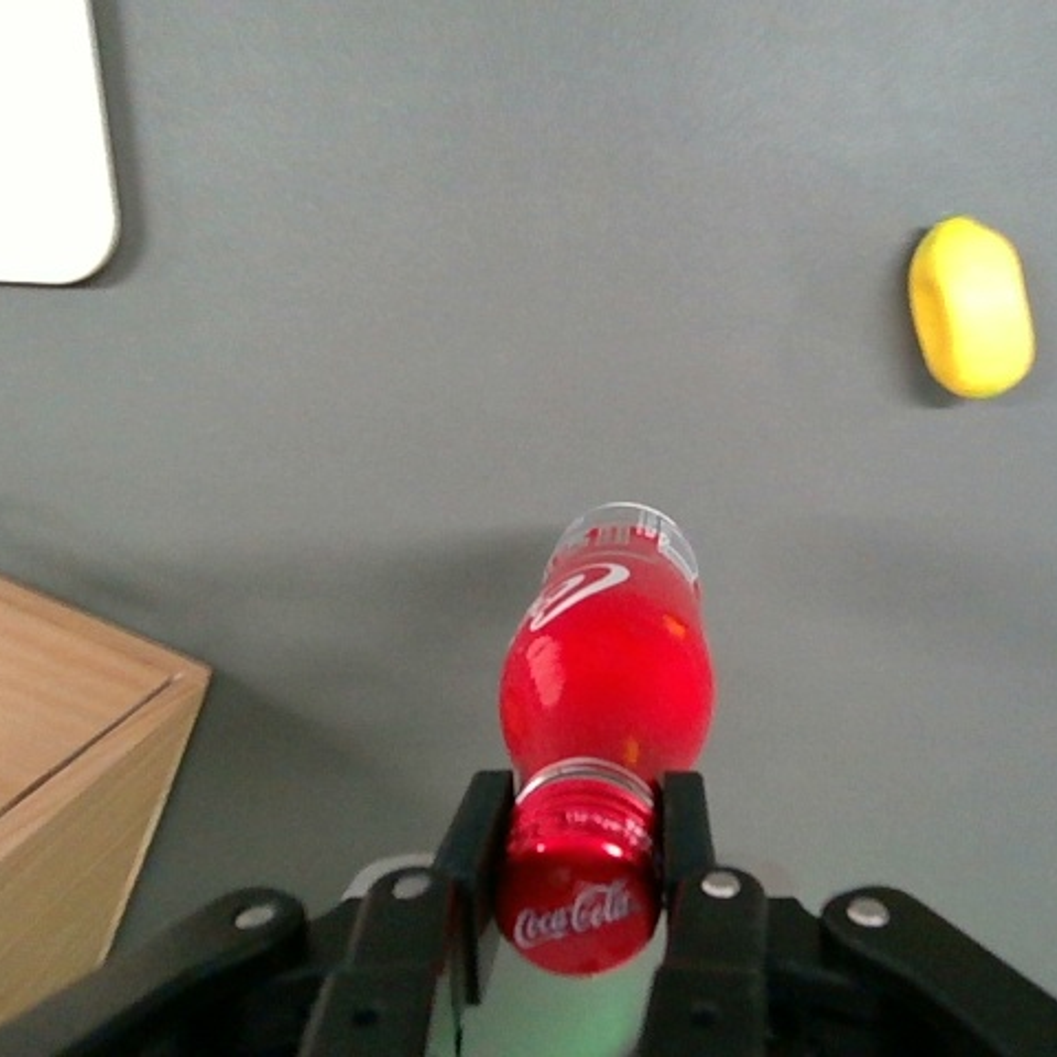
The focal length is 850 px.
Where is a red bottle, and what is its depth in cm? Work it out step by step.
Position in the image: (606, 672)
Edges: (504, 738), (702, 740)
Span in the image = √((702 − 504)² + (740 − 738)²) = 198 px
Physical span ≈ 4.2 cm
Distance = focal length × physical span / span in the image = 850 × 4.2 / 198 = 18.0 cm
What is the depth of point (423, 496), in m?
0.46
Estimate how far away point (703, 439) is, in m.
0.45
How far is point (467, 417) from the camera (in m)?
0.45
